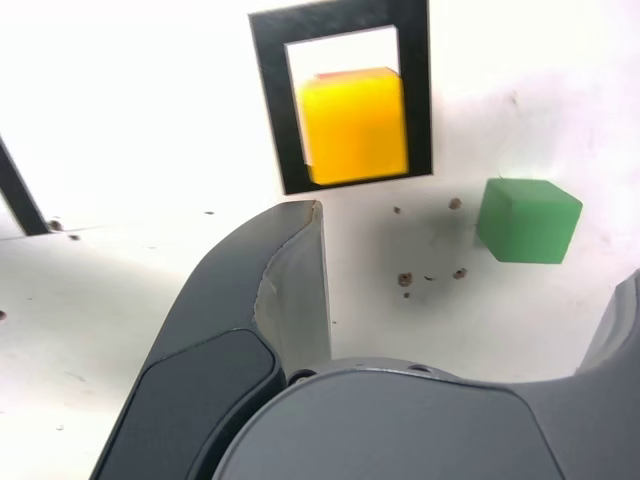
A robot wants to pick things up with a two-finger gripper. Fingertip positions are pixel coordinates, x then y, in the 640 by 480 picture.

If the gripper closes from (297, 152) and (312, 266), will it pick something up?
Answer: No

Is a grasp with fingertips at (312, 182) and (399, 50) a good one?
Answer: Yes

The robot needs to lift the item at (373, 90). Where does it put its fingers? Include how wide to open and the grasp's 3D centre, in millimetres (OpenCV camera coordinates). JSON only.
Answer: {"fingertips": [[286, 130], [416, 110]], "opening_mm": 63, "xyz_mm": [16, -57, 186]}

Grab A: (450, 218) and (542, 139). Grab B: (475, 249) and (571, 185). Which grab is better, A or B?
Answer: B

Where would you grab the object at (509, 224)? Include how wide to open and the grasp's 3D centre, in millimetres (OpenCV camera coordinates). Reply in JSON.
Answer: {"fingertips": [[478, 256], [564, 168]], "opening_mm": 73, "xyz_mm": [128, -16, 247]}

